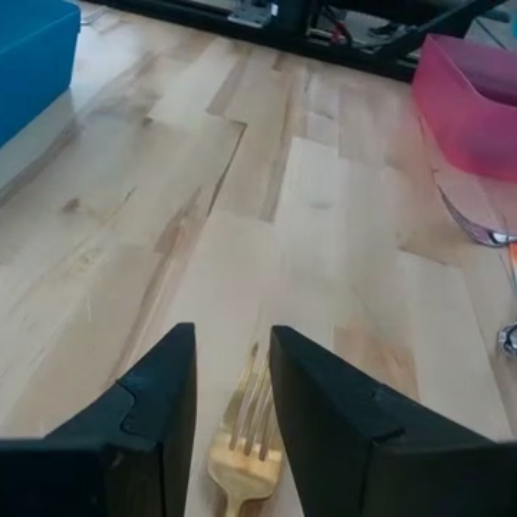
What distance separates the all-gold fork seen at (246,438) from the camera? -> Around 18.5 cm.
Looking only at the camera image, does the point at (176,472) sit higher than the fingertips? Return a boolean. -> False.
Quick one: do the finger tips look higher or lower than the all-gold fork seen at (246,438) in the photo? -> In the photo, the finger tips appear higher than the all-gold fork seen at (246,438).
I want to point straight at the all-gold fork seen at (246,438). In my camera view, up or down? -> Down from the camera's view.
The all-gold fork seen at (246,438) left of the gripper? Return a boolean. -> False
